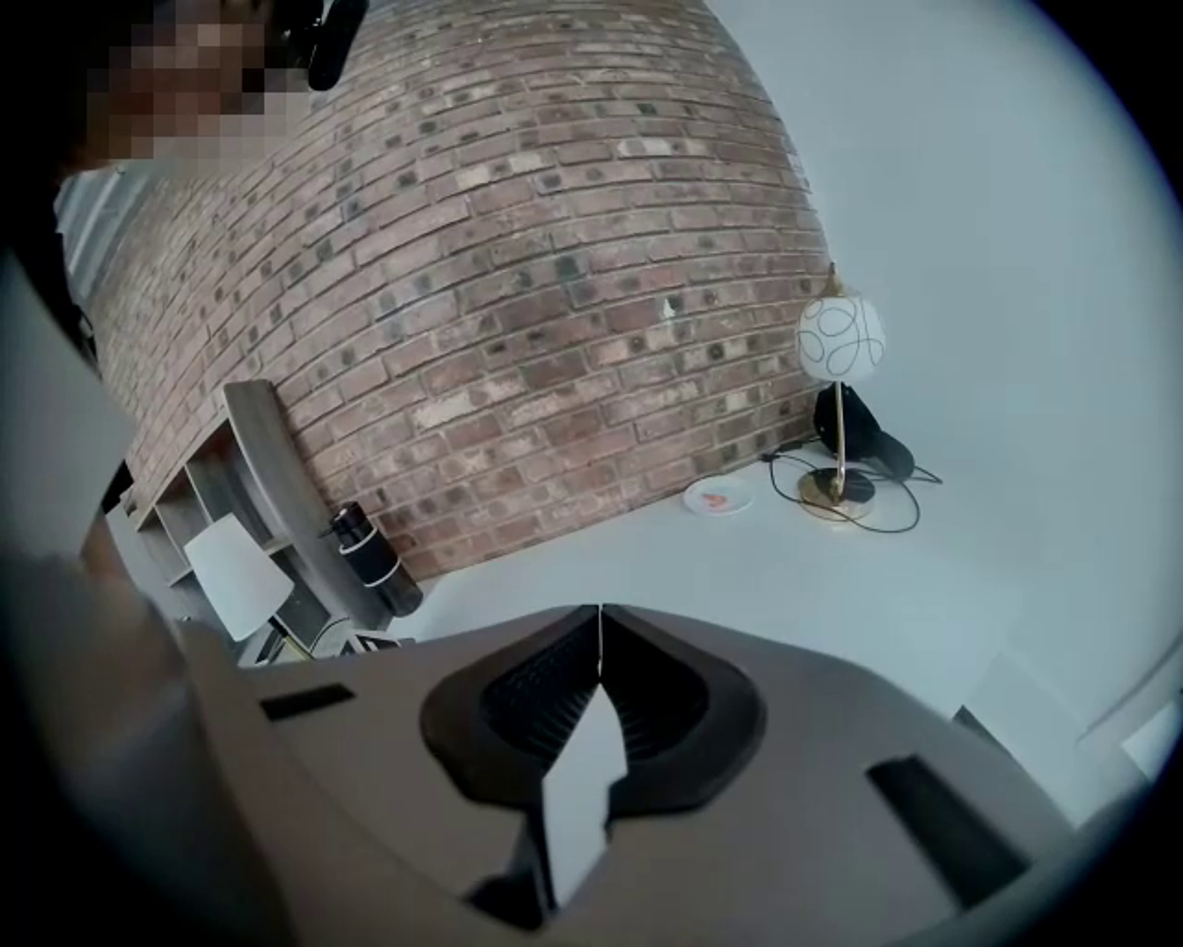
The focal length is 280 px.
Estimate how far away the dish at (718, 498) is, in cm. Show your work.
Physical size: about 14.8 cm
Edges: (682, 495), (751, 495)
Size in the image = 751 - 682 = 69 px
Distance = focal length * physical size / size in the image = 280 * 14.8 / 69 = 60.1 cm
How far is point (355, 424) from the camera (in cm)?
45.6
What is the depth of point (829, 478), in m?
0.471
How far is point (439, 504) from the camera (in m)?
0.545
